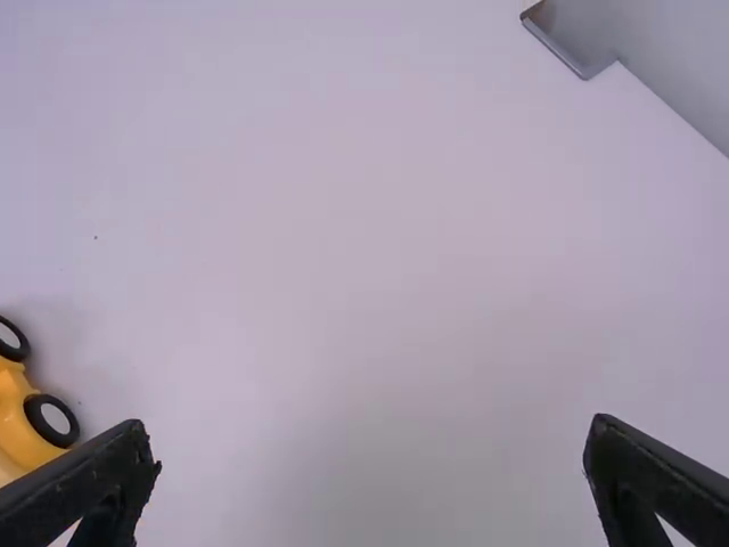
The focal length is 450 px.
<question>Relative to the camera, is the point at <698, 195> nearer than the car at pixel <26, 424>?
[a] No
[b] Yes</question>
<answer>a</answer>
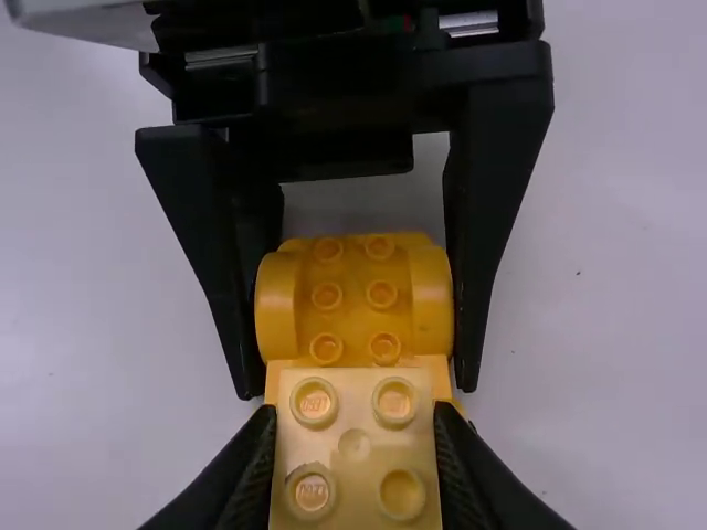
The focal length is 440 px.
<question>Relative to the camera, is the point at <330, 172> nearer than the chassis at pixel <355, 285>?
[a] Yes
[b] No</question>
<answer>b</answer>
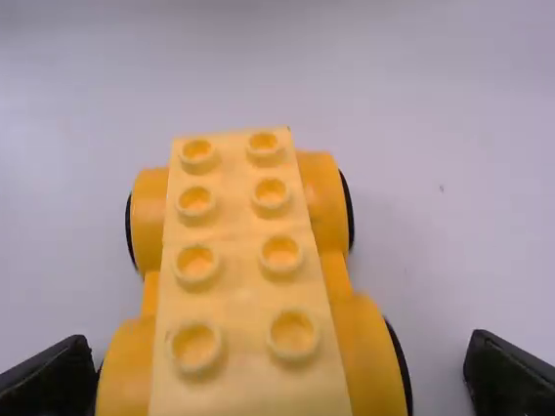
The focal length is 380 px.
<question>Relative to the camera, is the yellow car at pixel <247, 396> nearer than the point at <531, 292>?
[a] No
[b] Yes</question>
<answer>b</answer>
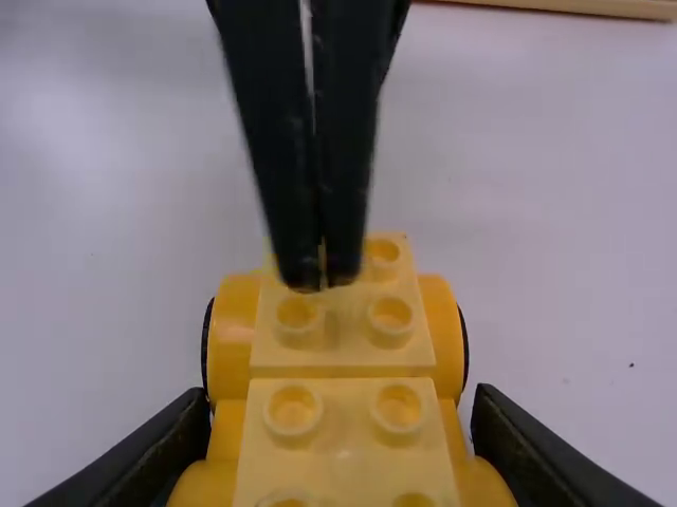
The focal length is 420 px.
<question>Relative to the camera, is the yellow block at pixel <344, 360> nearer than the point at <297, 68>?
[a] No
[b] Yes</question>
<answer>a</answer>
